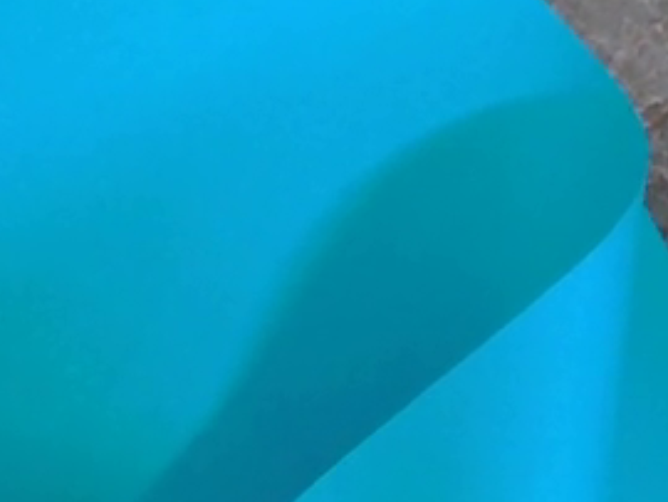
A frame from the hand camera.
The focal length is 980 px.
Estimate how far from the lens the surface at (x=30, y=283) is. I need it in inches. Roughly 3.9 inches.
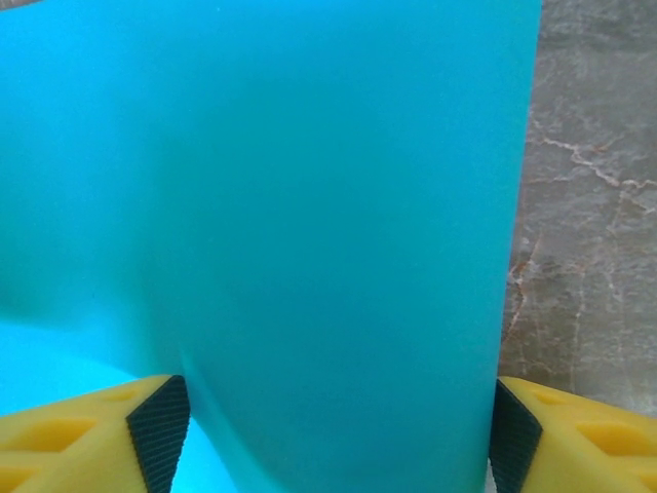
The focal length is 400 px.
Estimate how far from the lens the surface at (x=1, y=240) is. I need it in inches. Roughly 3.9 inches.
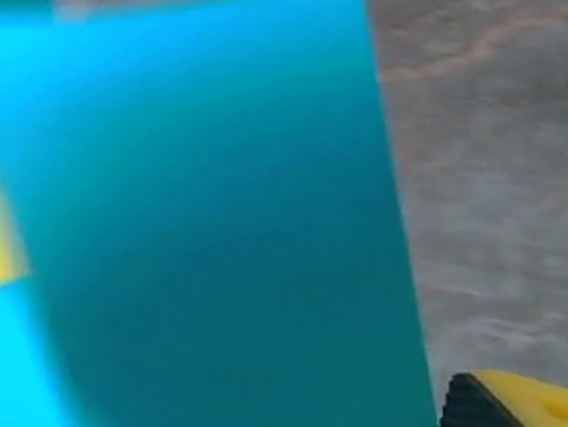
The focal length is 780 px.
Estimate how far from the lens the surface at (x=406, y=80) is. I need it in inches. Roughly 20.3 inches.
